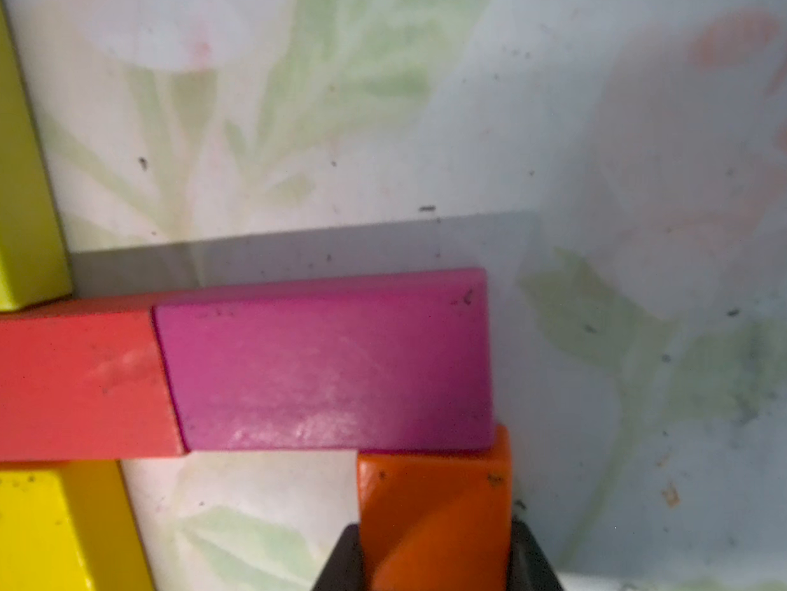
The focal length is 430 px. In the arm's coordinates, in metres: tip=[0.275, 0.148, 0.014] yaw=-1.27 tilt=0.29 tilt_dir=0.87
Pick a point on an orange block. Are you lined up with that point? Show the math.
Orange block: pixel (435, 494)
Spot straight below the gripper: (421, 534)
Error right in the picture ≈ 0.004 m
Error up in the picture ≈ 0.021 m
Picture right, in the arm's axes = (cos(yaw), sin(yaw)) = (cos(-1.27), sin(-1.27)) = (0.296, -0.955)
Picture up, in the arm's axes = (-sin(yaw), cos(yaw)) = (0.955, 0.296)
Move = error right * picture right + error up * picture up = 0.004 * (0.296, -0.955) + 0.021 * (0.955, 0.296) = (0.021, 0.002) m
Goal = tip + move = (0.275, 0.148) + (0.021, 0.002) = (0.296, 0.150) m
Distance to move = sqrt(0.021^2 + 0.002^2) = 0.021 m
Lined up (within 0.02 m)? 0.021 >= 0.02, so no
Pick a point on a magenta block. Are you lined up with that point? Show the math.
Magenta block: pixel (329, 361)
Spot straight below the gripper: (421, 534)
Error right in the picture ≈ -0.014 m
Error up in the picture ≈ 0.043 m
Picture right, in the arm's axes = (cos(yaw), sin(yaw)) = (cos(-1.27), sin(-1.27)) = (0.296, -0.955)
Picture up, in the arm's axes = (-sin(yaw), cos(yaw)) = (0.955, 0.296)
Move = error right * picture right + error up * picture up = -0.014 * (0.296, -0.955) + 0.043 * (0.955, 0.296) = (0.037, 0.026) m
Goal = tip + move = (0.275, 0.148) + (0.037, 0.026) = (0.312, 0.174) m
Distance to move = sqrt(0.037^2 + 0.026^2) = 0.045 m
Lined up (within 0.02 m)? 0.045 >= 0.02, so no
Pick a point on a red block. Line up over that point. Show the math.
Red block: pixel (32, 381)
Spot straight below the gripper: (421, 534)
Error right in the picture ≈ -0.075 m
Error up in the picture ≈ 0.036 m
Picture right, in the arm's axes = (cos(yaw), sin(yaw)) = (cos(-1.27), sin(-1.27)) = (0.296, -0.955)
Picture up, in the arm's axes = (-sin(yaw), cos(yaw)) = (0.955, 0.296)
Move = error right * picture right + error up * picture up = -0.075 * (0.296, -0.955) + 0.036 * (0.955, 0.296) = (0.012, 0.082) m
Goal = tip + move = (0.275, 0.148) + (0.012, 0.082) = (0.287, 0.230) m
Distance to move = sqrt(0.012^2 + 0.082^2) = 0.083 m
Lined up before moving (within 0.02 m)? 0.083 >= 0.02, so no
